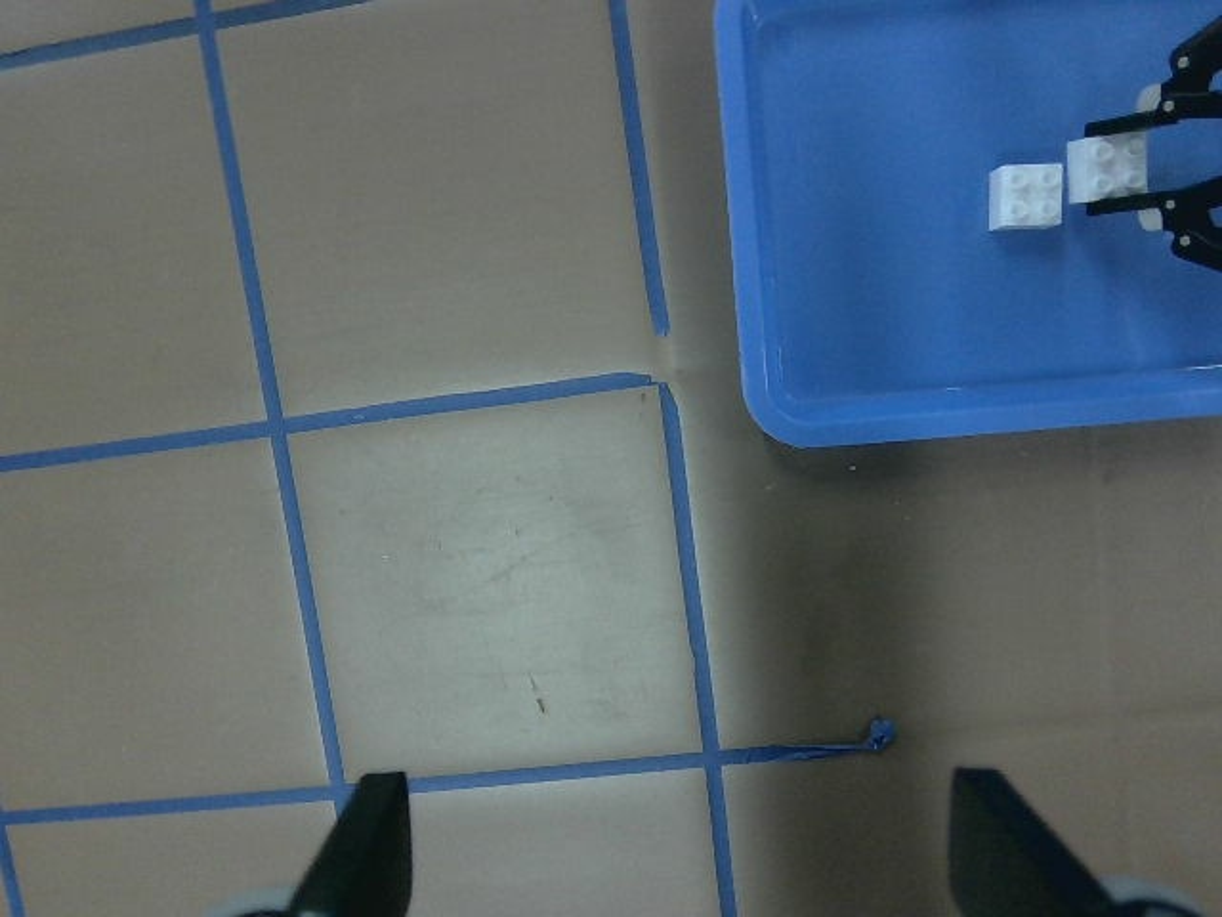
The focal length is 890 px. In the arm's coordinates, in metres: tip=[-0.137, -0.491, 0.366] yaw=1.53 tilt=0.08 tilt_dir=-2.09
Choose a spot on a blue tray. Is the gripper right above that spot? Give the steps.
Blue tray: pixel (898, 319)
Spot straight below the gripper: (683, 508)
Error right in the picture: about 0.125 m
Error up in the picture: about 0.109 m
Picture right, in the arm's axes = (cos(yaw), sin(yaw)) = (cos(1.53), sin(1.53)) = (0.041, 0.999)
Picture up, in the arm's axes = (-sin(yaw), cos(yaw)) = (-0.999, 0.041)
Move = error right * picture right + error up * picture up = 0.125 * (0.041, 0.999) + 0.109 * (-0.999, 0.041) = (-0.104, 0.129) m
Goal = tip + move = (-0.137, -0.491) + (-0.104, 0.129) = (-0.241, -0.362) m
Length of the move = sqrt((-0.104)^2 + 0.129^2) = 0.166 m
Lined up (within 0.02 m)? 0.166 >= 0.02, so no
